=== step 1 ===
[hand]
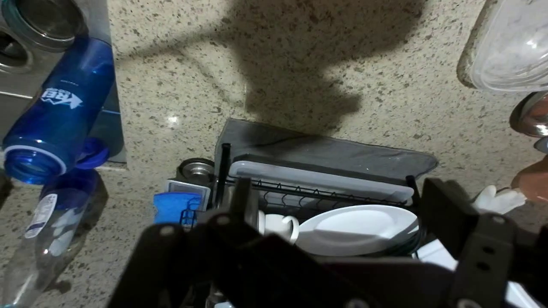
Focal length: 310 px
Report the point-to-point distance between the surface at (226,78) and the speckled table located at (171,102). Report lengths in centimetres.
10.4 cm.
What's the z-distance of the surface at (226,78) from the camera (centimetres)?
46.6 cm.
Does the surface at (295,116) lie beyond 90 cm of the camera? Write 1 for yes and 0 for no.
0
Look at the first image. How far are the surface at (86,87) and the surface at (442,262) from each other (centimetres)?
68.4 cm.
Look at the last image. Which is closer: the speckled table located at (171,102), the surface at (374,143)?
The speckled table located at (171,102).
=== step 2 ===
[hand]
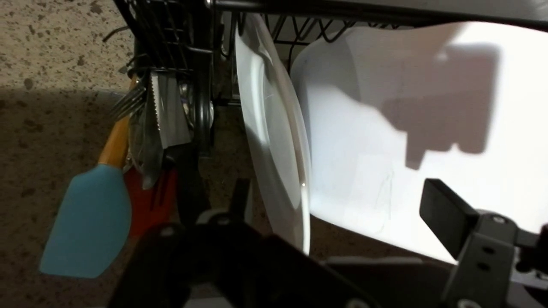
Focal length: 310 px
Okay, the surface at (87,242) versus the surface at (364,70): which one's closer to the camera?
The surface at (364,70).
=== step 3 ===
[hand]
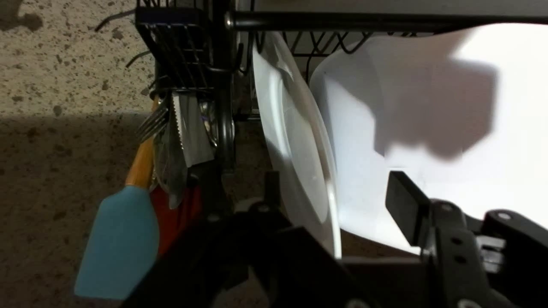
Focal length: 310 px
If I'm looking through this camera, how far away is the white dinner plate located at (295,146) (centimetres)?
30.9 cm.
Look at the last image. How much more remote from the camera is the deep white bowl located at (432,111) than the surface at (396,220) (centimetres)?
2.8 cm.
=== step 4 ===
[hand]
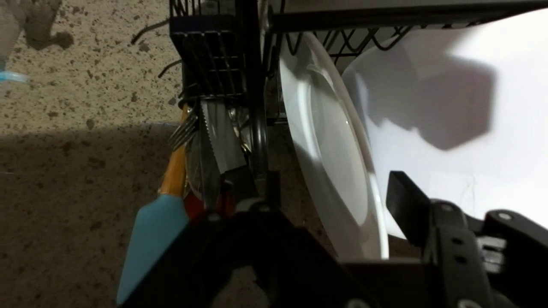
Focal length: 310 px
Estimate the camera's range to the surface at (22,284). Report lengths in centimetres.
38.2 cm.
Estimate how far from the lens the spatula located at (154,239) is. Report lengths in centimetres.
28.1 cm.
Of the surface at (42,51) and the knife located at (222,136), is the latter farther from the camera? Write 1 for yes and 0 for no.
0
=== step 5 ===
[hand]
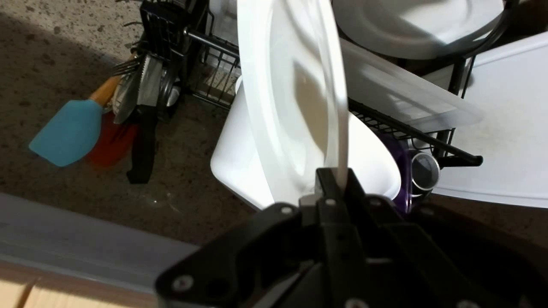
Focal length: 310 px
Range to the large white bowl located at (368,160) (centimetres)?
35.2 cm.
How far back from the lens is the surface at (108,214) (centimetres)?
52.0 cm.
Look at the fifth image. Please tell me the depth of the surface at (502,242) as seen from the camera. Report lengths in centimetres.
10.1 cm.
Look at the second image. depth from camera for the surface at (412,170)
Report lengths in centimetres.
19.3 cm.
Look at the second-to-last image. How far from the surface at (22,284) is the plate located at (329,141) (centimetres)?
40.6 cm.
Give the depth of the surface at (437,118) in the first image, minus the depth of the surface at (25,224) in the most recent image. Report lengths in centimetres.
8.1 cm.
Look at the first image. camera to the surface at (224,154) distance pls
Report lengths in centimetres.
56.4 cm.
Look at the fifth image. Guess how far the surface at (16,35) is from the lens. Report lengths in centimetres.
49.8 cm.
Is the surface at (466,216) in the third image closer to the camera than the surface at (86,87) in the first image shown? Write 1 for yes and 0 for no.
1
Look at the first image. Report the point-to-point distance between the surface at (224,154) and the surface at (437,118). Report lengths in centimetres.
37.5 cm.
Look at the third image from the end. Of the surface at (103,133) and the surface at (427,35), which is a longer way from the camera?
The surface at (103,133).
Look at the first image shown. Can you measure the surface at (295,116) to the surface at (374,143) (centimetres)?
16.9 cm.
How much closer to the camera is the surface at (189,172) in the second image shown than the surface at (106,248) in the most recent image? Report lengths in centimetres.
18.8 cm.
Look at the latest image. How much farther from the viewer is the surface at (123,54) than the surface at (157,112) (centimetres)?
13.4 cm.
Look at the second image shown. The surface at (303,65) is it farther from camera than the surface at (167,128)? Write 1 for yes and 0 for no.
0
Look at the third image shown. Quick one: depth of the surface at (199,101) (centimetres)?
34.6 cm.
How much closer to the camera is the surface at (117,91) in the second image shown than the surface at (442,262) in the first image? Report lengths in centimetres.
19.9 cm.
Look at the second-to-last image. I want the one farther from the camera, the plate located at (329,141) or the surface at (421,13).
The plate located at (329,141).
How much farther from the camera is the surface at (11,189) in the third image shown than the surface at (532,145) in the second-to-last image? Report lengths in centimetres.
21.4 cm.
